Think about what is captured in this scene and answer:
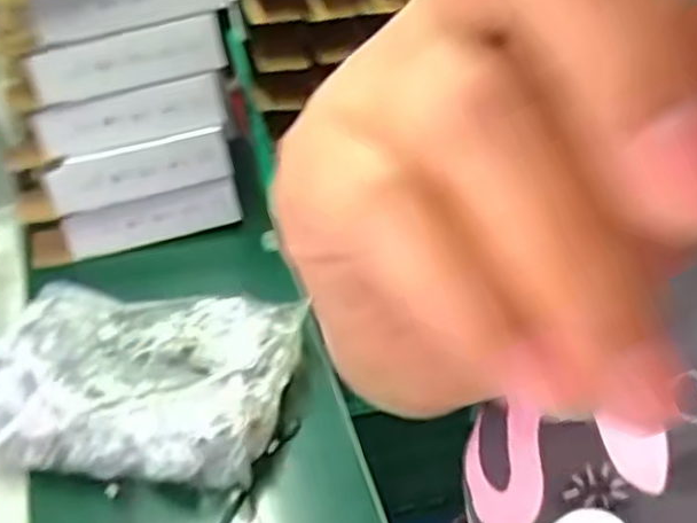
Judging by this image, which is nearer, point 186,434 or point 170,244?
point 186,434

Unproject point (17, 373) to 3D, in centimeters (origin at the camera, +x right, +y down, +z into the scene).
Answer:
(-29.7, 10.0, 68.1)

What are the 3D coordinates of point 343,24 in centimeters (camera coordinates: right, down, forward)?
(-0.7, -28.8, 94.5)

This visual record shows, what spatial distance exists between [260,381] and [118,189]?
30.5 cm

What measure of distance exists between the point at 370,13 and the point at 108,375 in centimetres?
52.0

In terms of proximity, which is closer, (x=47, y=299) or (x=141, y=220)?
(x=47, y=299)

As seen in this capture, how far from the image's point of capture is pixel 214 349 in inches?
30.49

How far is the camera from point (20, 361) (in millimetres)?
686

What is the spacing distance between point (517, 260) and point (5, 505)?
2.218 ft

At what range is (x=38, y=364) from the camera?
0.68 meters

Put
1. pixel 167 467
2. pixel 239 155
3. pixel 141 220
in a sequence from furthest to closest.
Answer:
pixel 239 155 > pixel 141 220 > pixel 167 467

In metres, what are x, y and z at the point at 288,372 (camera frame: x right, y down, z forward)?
(-0.058, 0.106, 0.738)

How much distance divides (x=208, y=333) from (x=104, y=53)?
31.4cm

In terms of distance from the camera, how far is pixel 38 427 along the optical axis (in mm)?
671

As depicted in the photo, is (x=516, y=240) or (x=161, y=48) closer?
(x=516, y=240)

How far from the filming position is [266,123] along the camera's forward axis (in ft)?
3.31

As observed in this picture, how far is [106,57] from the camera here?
0.81 m

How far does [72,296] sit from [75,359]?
0.375 ft

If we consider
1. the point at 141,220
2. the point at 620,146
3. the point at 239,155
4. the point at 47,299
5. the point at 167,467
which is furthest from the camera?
the point at 239,155

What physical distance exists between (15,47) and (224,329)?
366 millimetres

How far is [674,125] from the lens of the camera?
0.09 meters

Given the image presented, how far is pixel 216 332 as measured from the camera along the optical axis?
77.3cm

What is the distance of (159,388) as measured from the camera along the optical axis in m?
0.69
